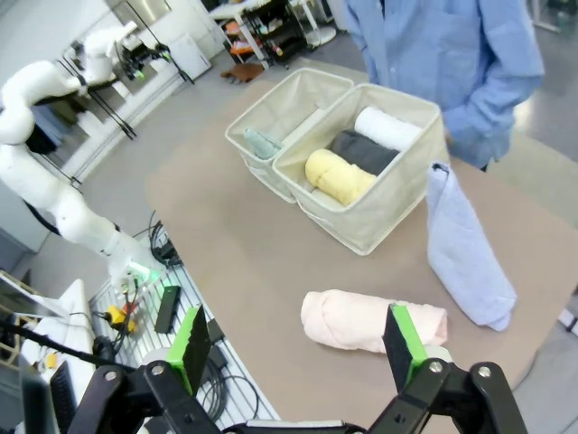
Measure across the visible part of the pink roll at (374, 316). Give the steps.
Real size ≈ 8.4 cm
Opposite edges: (369, 351), (378, 296)
Size in pixels = √((378 − 369)² + (351 − 296)²) = 56 px
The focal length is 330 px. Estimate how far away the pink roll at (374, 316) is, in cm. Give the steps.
Depth = focal length × real size / size in pixels = 330 × 8.4 / 56 = 49.5 cm
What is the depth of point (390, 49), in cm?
61.4
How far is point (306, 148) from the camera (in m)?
0.67
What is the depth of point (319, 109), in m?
0.90
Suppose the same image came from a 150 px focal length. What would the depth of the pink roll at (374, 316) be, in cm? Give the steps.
Depth = focal length × real size / size in pixels = 150 × 8.4 / 56 = 22.5 cm
